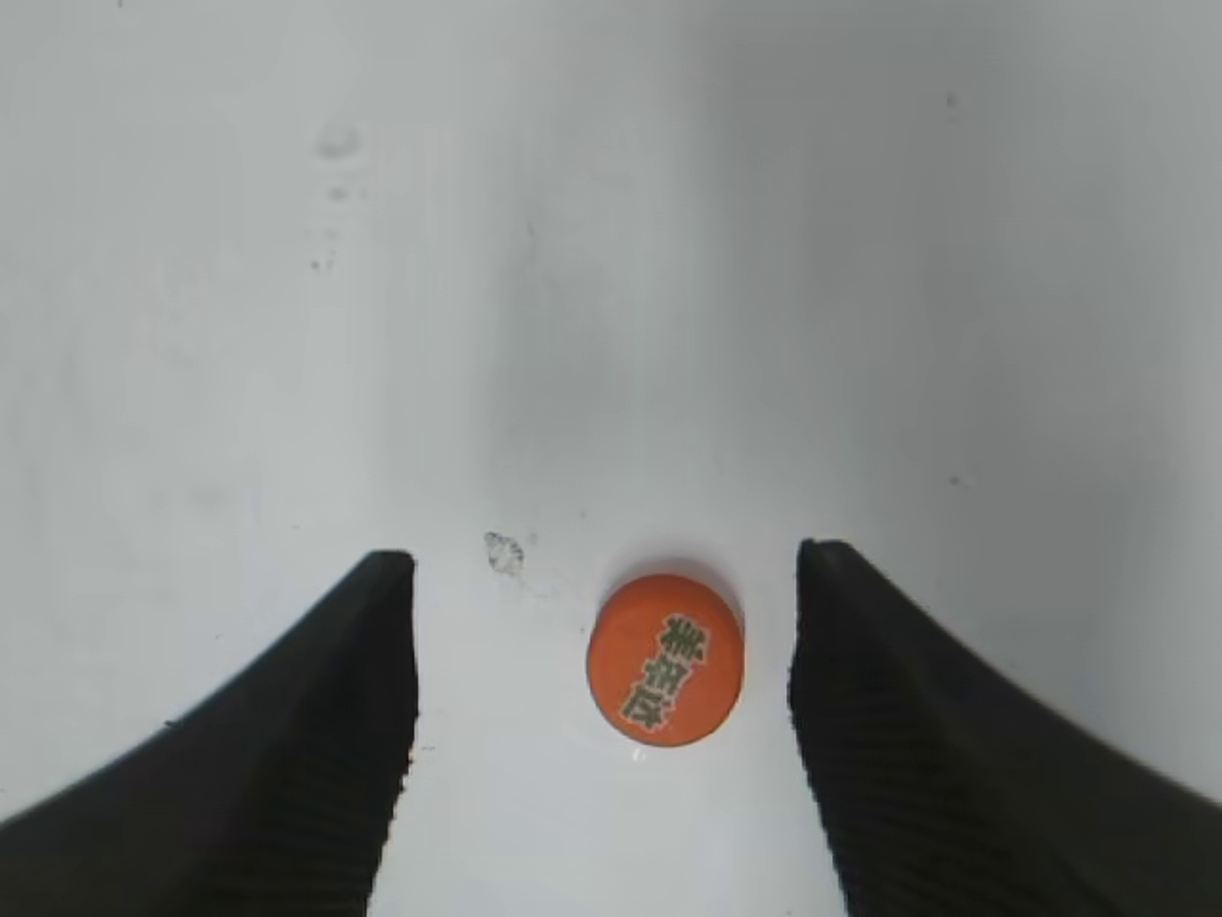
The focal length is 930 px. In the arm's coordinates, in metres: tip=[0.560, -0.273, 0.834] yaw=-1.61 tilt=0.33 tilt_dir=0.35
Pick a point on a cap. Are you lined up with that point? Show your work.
Cap: pixel (667, 660)
Where the gripper would land: (640, 524)
Gap right in the image ≈ 0.006 m
Gap up in the image ≈ -0.021 m
Image right, in the arm's axes = (cos(yaw), sin(yaw)) = (cos(-1.61), sin(-1.61)) = (-0.039, -0.999)
Image up, in the arm's axes = (-sin(yaw), cos(yaw)) = (0.999, -0.039)
Move = gap right × image right + gap up × image up = 0.006 × (-0.039, -0.999) + (-0.021) × (0.999, -0.039) = (-0.021, -0.005) m
Goal = tip + move = (0.560, -0.273) + (-0.021, -0.005) = (0.539, -0.278) m
Length of the move = √((-0.021)² + (-0.005)²) = 0.022 m
Lined up (within 0.02 m)? 0.022 ≥ 0.02, so no
